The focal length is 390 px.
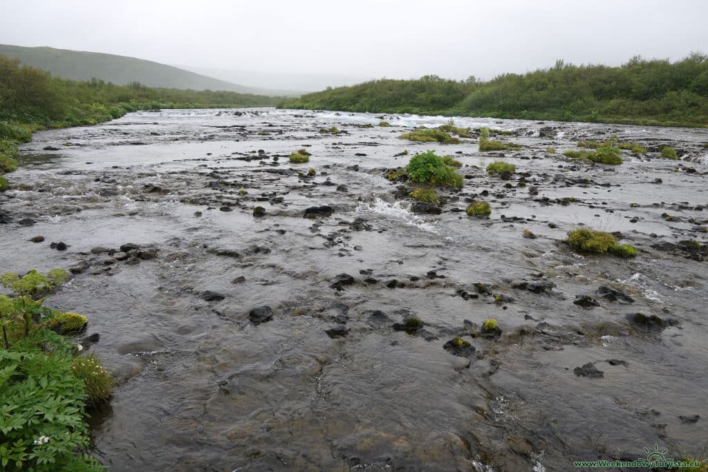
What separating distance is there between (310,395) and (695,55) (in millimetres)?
75953

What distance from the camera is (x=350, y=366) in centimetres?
629

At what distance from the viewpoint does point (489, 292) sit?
8680 mm

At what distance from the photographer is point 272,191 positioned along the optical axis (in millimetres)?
17078

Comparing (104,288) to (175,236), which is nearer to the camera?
(104,288)

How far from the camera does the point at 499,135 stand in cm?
4034

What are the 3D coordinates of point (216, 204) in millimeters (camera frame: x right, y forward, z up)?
(-5224, 14898, 1204)

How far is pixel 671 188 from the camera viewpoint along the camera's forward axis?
1914 centimetres

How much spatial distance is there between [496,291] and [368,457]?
526 centimetres

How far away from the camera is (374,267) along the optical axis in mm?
9875

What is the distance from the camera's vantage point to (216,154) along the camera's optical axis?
26.1 metres

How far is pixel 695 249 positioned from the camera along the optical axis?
11.2 metres

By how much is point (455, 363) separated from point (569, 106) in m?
61.5

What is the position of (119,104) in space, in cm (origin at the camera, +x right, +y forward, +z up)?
(-4034, 6781, 2276)

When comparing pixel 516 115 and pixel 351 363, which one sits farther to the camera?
pixel 516 115

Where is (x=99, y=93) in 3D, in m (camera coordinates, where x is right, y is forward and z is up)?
(-43.39, 67.00, 24.26)

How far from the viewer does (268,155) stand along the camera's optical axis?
26.2 m

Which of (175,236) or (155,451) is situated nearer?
(155,451)

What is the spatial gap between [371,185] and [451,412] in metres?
13.6

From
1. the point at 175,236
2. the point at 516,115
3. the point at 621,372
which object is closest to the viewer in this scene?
the point at 621,372

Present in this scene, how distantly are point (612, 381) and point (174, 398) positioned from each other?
21.4 feet

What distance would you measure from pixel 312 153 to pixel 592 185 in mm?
17075

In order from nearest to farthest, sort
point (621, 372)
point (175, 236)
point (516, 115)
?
point (621, 372) < point (175, 236) < point (516, 115)
